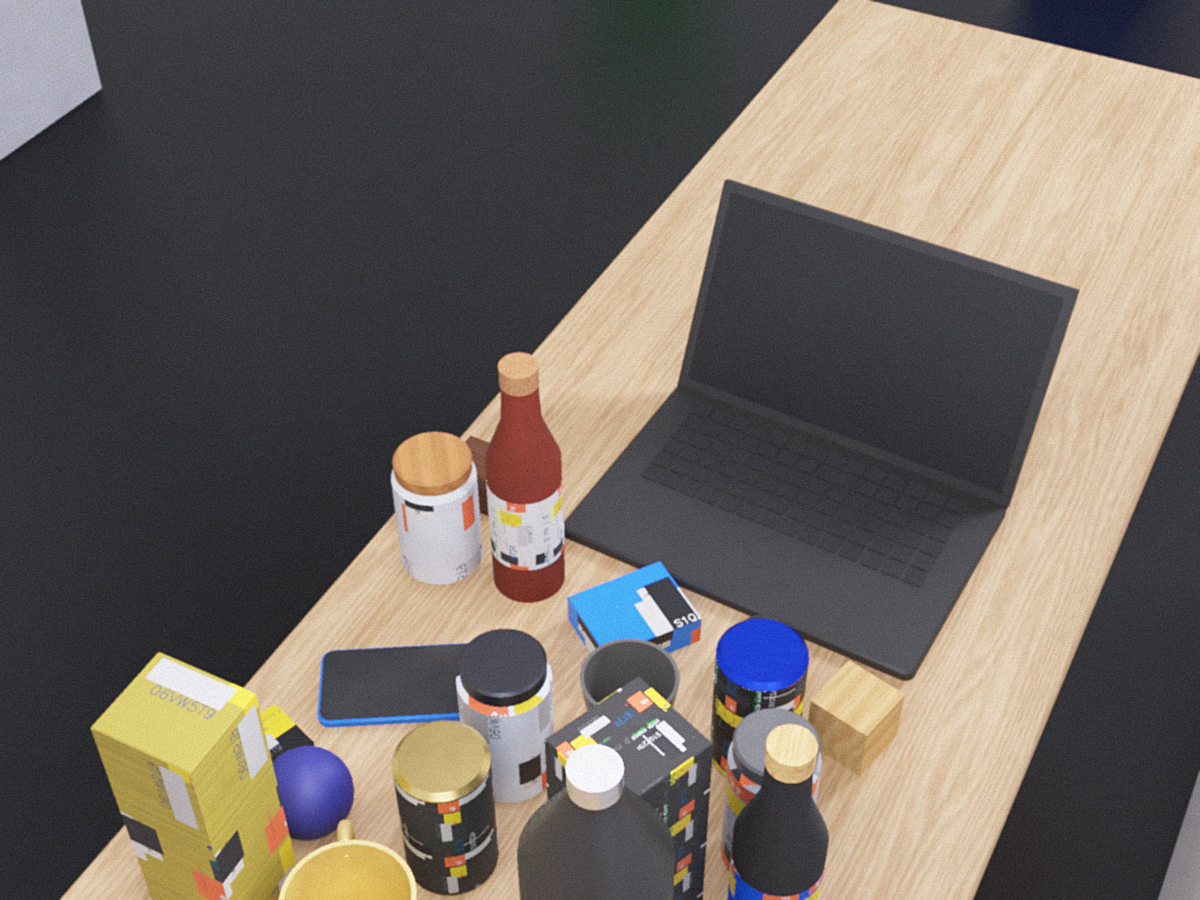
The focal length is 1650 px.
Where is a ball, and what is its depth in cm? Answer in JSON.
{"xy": [313, 791], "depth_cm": 115.4}
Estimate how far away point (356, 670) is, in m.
1.299
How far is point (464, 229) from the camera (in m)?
3.014
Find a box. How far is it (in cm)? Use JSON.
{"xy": [196, 785], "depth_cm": 99.5}
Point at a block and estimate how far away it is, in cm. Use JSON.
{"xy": [855, 717], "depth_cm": 121.1}
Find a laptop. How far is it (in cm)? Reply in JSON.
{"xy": [835, 428], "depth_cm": 147.7}
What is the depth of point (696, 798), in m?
1.030
